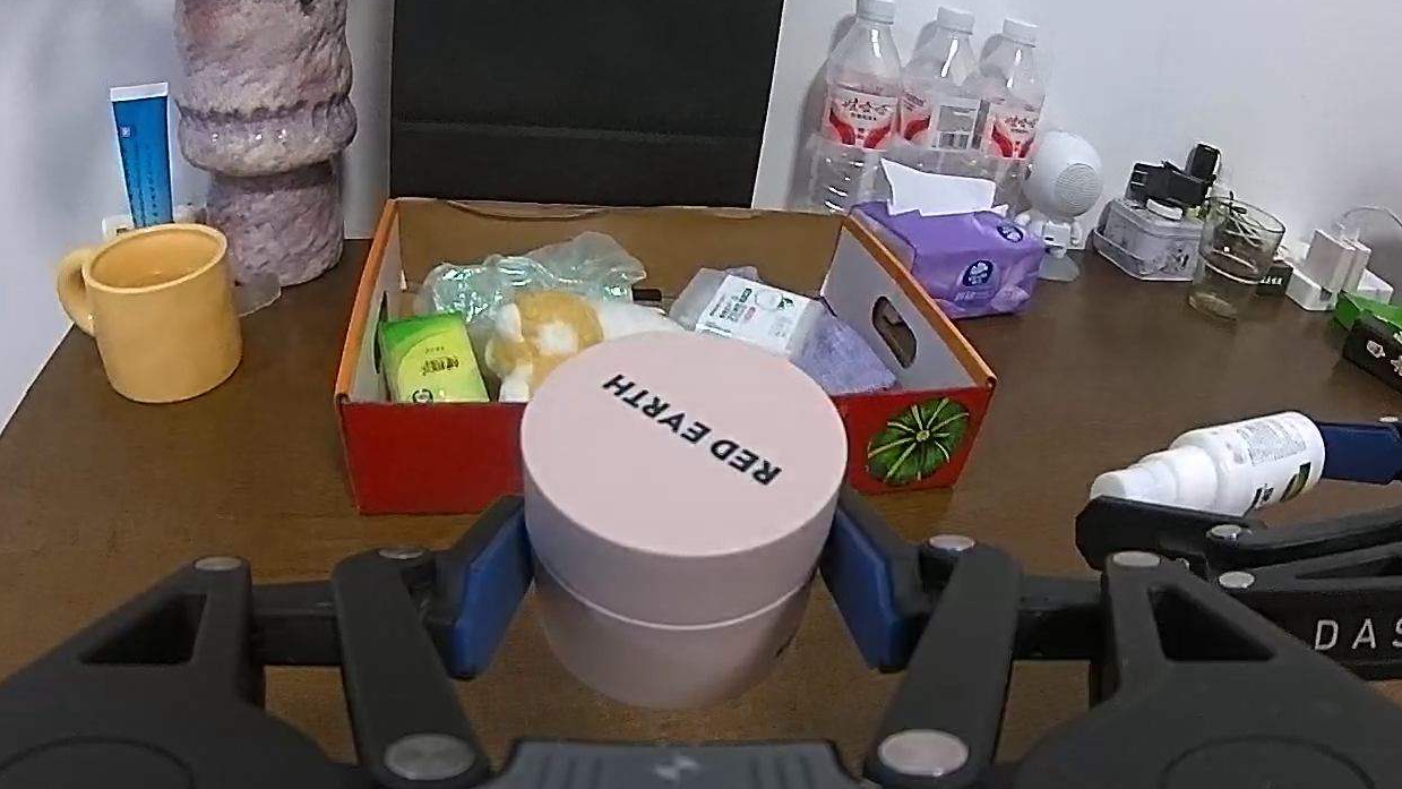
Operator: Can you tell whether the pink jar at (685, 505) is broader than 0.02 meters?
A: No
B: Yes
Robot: B
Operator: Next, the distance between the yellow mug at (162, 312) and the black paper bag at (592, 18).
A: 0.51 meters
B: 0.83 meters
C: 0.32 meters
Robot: C
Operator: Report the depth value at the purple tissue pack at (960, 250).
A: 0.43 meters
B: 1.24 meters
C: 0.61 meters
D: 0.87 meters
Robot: C
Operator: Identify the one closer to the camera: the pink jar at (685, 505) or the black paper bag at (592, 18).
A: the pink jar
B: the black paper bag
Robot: A
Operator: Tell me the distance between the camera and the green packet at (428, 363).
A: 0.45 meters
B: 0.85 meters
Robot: A
